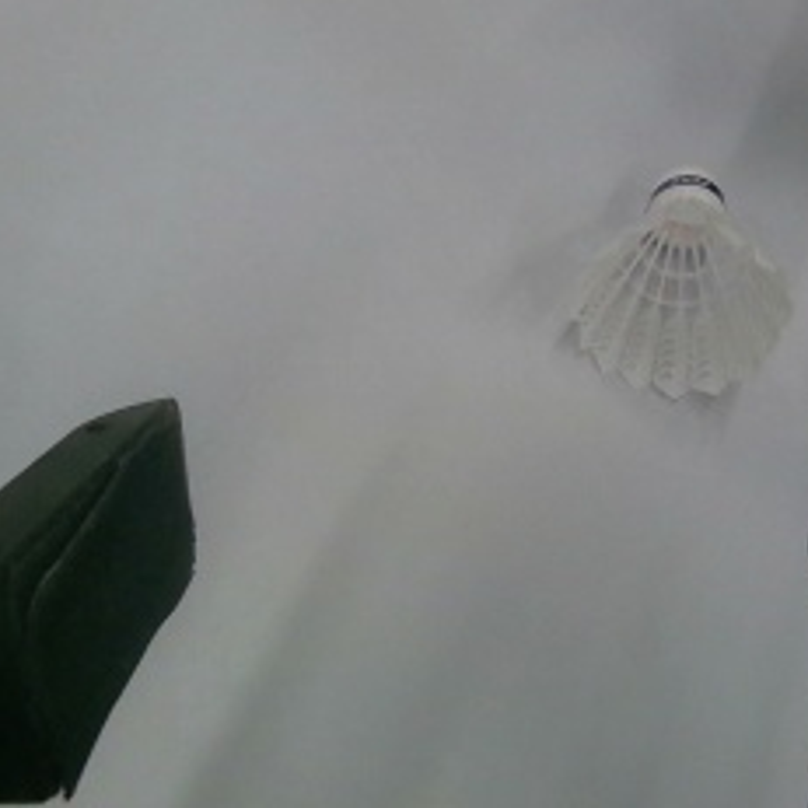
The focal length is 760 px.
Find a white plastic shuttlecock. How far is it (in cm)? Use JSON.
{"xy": [687, 309], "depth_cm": 26.3}
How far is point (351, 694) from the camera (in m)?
0.192
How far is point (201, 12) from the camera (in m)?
0.261
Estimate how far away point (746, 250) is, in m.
0.208
